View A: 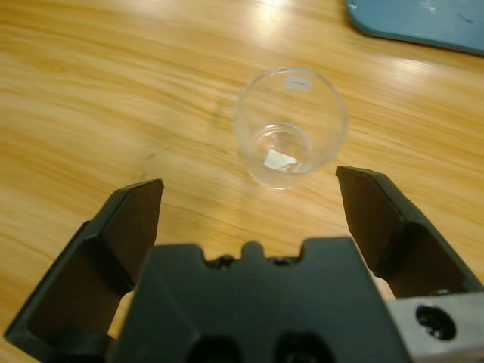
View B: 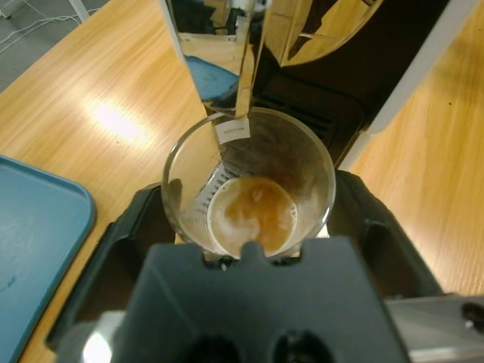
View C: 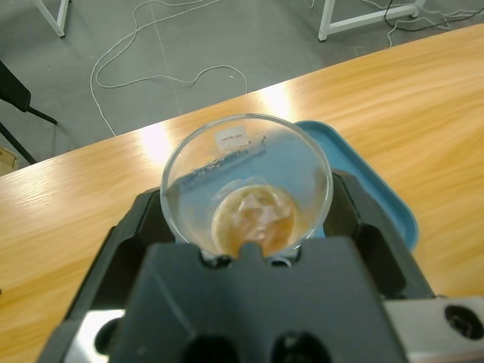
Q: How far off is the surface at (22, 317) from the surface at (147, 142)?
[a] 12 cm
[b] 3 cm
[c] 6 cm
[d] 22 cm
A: [d]
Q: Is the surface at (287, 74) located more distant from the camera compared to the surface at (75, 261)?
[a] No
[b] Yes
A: [b]
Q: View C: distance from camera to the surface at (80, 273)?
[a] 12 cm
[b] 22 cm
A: [b]
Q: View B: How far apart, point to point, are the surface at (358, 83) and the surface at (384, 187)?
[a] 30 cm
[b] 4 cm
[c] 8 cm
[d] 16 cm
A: [d]
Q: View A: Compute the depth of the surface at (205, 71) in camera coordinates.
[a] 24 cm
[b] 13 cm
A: [a]
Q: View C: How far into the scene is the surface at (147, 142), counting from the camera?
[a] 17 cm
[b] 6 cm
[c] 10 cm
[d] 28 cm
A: [d]
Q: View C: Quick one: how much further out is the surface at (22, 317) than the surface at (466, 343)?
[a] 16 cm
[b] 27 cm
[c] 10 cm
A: [a]
